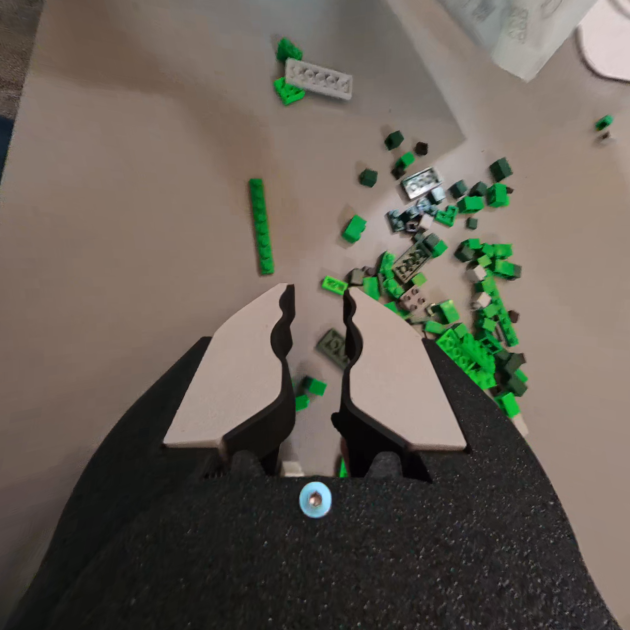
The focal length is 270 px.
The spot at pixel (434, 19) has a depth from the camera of 231mm.
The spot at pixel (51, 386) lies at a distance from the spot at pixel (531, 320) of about 329mm.
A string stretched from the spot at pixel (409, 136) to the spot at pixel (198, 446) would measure 251mm.
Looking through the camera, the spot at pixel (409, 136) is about 215mm away.
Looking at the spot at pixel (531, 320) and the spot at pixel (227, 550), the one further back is the spot at pixel (531, 320).
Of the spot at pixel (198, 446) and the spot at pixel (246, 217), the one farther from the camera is the spot at pixel (246, 217).
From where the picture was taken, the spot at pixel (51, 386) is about 149mm away.
